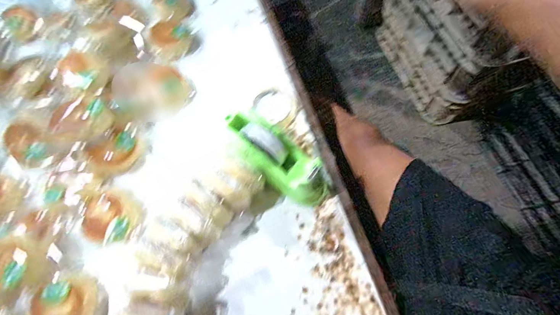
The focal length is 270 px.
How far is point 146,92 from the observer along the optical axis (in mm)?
543

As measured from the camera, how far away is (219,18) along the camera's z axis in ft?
2.152

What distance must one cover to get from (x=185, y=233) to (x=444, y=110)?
2.276 feet

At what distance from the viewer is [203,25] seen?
2.122 ft

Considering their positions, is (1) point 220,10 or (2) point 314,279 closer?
(2) point 314,279

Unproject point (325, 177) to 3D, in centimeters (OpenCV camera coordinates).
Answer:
(8.3, 3.6, 48.9)

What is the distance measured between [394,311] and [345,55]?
761 millimetres

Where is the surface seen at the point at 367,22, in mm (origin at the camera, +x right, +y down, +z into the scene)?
(291, -447, 886)

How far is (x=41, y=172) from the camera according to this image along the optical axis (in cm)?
51.3

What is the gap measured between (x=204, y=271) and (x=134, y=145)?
27.5cm

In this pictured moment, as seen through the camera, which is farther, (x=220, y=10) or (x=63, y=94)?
(x=220, y=10)

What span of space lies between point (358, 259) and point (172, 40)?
59.3cm

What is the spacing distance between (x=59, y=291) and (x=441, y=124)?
945 mm

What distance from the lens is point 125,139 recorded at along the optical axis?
0.510m

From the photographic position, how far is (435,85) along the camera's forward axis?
696mm

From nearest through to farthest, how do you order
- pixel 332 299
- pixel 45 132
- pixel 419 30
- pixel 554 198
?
pixel 332 299
pixel 45 132
pixel 554 198
pixel 419 30

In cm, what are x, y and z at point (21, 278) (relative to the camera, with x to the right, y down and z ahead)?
(-38.7, 18.2, 40.1)

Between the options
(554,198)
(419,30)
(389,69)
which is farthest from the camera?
(389,69)

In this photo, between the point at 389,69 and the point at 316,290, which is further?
the point at 389,69

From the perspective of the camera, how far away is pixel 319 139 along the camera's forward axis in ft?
1.703

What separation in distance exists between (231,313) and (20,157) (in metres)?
0.453

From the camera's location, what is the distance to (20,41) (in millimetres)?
659

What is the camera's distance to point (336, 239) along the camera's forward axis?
458 mm
